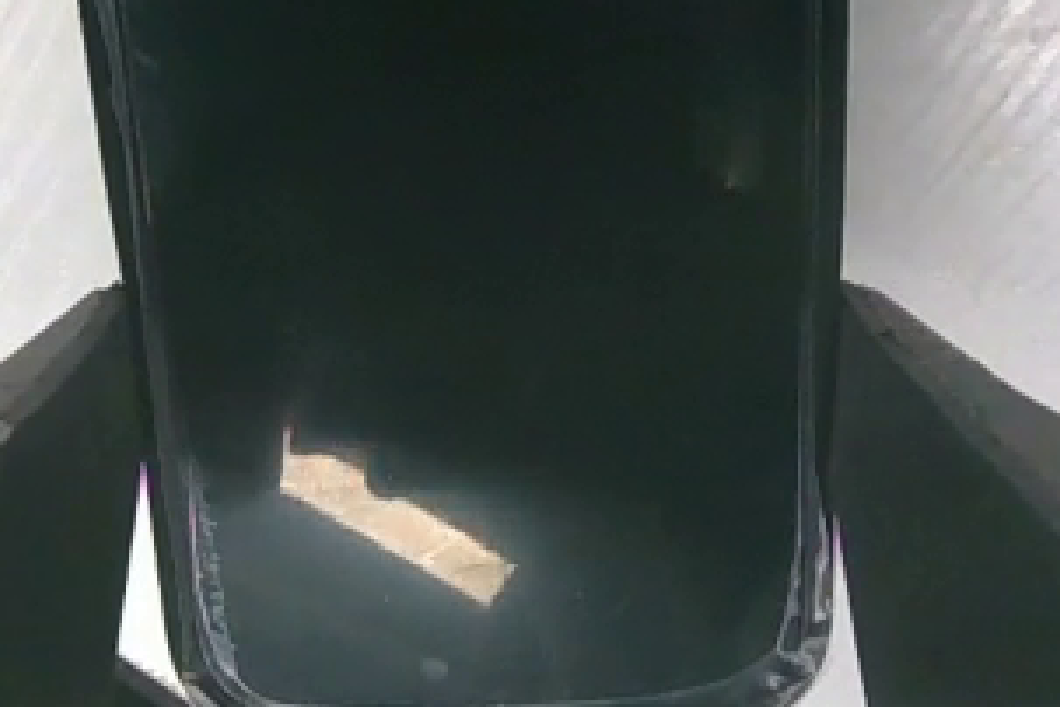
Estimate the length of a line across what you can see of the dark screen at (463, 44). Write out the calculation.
Real size ≈ 7.3 cm
Endpoints: (90, 47), (845, 41)
Size in the image = √((845 - 90)² + (47 - 41)²) = 755 px
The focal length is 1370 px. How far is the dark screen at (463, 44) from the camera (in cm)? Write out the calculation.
Distance from the camera = focal length · real size / size in the image = 1370 · 7.3 / 755 = 13.2 cm
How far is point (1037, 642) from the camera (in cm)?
8.9
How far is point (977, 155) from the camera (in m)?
0.190
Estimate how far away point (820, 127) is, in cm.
13.5
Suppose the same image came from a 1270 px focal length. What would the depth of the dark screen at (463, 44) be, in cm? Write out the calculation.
Distance from the camera = focal length · real size / size in the image = 1270 · 7.3 / 755 = 12.3 cm
